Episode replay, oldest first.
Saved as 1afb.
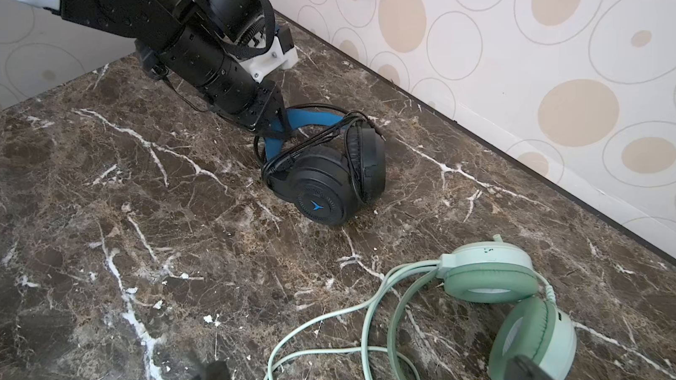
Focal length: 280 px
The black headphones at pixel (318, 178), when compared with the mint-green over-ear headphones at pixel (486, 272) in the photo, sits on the left.
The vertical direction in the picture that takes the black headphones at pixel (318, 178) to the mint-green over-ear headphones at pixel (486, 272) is down.
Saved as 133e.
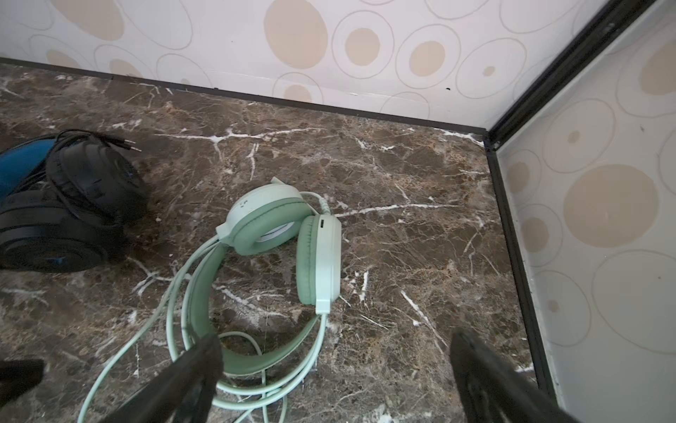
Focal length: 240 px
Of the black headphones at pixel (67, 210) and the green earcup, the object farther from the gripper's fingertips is the black headphones.
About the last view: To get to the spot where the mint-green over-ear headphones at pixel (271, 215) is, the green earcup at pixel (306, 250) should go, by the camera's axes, 40 mm left, 34 mm up and 13 mm forward.
